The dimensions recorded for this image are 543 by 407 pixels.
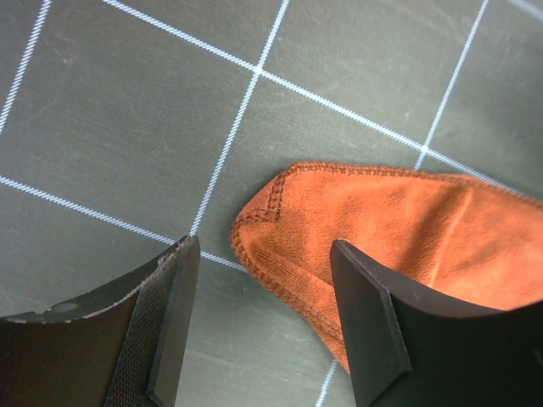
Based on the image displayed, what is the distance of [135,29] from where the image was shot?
16.9cm

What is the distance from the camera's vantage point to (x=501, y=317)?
0.043 meters

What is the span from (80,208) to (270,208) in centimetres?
10.0

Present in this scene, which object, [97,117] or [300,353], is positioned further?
[300,353]

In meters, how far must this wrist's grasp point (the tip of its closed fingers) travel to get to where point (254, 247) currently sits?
0.031

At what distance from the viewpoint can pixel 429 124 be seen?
19.7cm

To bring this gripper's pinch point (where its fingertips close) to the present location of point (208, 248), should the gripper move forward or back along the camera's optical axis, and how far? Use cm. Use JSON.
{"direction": "forward", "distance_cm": 3.5}

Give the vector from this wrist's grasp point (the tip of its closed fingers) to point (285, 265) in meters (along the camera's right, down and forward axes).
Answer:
(0.010, 0.014, 0.031)

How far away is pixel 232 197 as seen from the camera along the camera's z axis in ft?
0.604

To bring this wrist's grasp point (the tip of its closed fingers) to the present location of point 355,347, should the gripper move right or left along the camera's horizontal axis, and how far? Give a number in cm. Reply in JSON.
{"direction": "right", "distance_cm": 3.1}

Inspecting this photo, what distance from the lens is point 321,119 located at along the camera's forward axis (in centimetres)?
18.7

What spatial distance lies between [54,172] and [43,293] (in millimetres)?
64

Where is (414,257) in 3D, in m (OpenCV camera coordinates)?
(0.084, 0.031, 0.197)

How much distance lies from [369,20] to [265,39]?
6.1cm

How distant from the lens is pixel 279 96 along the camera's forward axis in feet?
0.600

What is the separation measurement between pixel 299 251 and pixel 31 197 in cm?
14.4

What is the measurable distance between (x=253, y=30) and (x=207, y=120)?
0.179 feet

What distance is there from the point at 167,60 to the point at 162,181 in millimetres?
63

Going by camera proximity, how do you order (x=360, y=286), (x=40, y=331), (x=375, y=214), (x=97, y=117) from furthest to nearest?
1. (x=375, y=214)
2. (x=97, y=117)
3. (x=360, y=286)
4. (x=40, y=331)

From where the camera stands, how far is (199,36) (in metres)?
0.174

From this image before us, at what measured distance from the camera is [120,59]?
0.556 ft

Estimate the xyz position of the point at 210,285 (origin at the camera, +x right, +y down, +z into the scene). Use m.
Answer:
(-0.034, 0.045, 0.187)

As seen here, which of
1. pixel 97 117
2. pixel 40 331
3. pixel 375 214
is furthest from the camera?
pixel 375 214

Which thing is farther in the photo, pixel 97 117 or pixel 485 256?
pixel 485 256

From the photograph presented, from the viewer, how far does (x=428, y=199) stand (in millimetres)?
196

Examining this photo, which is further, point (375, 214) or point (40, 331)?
point (375, 214)

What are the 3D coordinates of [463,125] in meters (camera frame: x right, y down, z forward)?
(0.116, -0.048, 0.201)
